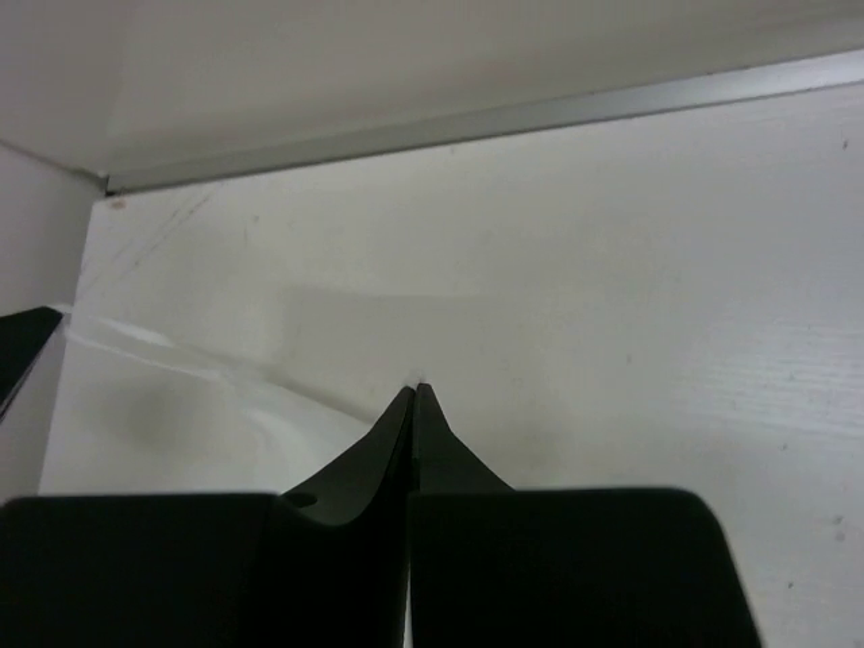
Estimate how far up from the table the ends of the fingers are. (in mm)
217 millimetres.

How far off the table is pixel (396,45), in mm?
84 millimetres.

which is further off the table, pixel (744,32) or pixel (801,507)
Pixel (744,32).

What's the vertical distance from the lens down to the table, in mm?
348 millimetres.

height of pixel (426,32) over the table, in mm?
89 millimetres.

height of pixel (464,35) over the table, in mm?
78 millimetres.

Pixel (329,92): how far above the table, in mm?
52 millimetres.

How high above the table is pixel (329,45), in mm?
101 millimetres.

